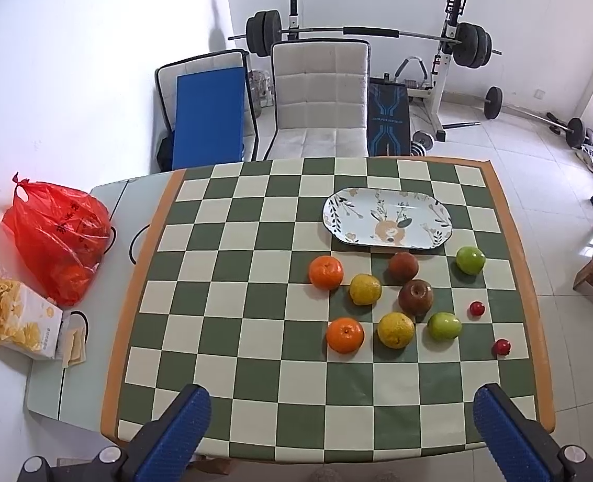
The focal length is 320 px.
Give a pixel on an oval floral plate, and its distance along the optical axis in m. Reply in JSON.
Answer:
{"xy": [387, 218], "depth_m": 0.660}

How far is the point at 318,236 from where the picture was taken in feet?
2.162

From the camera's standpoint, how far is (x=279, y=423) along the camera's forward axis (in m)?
0.454

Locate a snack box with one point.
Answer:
(12, 311)

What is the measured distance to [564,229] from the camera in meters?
1.446

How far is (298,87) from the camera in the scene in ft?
4.089

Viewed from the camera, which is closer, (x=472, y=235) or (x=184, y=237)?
(x=472, y=235)

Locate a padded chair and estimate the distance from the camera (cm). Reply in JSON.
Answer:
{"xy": [321, 94], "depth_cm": 125.9}

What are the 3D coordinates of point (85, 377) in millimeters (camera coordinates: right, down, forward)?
(-460, 259, 528)

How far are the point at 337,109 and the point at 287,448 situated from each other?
125.9 cm

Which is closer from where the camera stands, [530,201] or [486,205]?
[486,205]

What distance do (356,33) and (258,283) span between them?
174.5 cm

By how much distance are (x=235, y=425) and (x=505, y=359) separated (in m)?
0.495

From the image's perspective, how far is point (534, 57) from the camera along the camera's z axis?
67.02 inches

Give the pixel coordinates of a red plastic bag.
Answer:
(57, 235)

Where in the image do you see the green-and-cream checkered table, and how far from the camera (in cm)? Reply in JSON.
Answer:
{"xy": [255, 303], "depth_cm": 58.4}

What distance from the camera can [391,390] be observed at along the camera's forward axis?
46.4cm

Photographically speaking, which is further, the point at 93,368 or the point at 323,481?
the point at 323,481

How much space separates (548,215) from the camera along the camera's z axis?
1.510 metres

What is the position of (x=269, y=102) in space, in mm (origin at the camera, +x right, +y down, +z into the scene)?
(-227, -1060, 2291)

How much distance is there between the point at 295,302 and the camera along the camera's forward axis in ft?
1.893

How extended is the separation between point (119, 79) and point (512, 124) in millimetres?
2667
